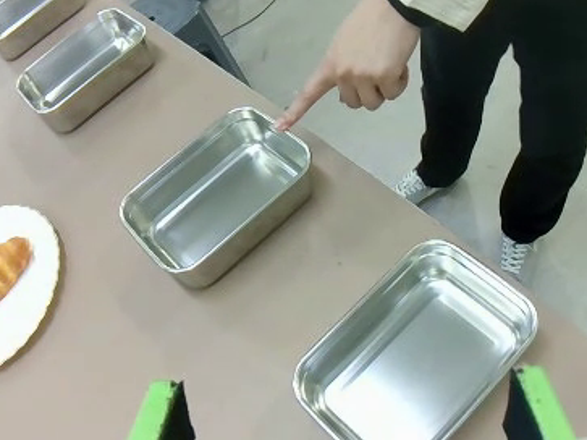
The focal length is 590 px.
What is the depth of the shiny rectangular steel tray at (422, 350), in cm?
48.9
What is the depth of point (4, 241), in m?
0.648
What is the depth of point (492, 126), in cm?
171.3
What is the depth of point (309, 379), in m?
0.472
